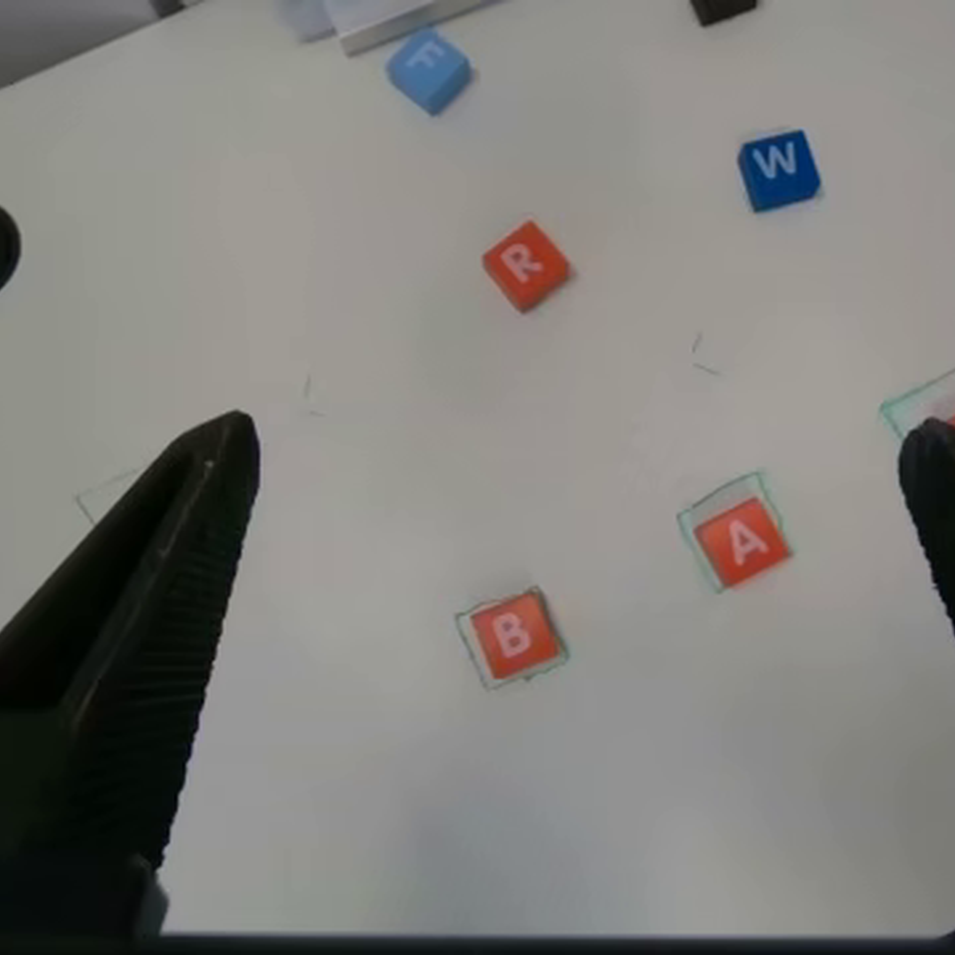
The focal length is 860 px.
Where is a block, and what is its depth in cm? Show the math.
Pixel: (425, 67)
Edge pixels: (402, 48), (458, 93)
Apparent size = √((458 − 402)² + (93 − 48)²) = 72 px
Physical size ≈ 3.5 cm
Distance = focal length × physical size ÷ apparent size = 860 × 3.5 ÷ 72 = 41.8 cm
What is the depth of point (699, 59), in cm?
42.9
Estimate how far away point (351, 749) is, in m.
0.379
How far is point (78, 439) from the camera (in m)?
0.413
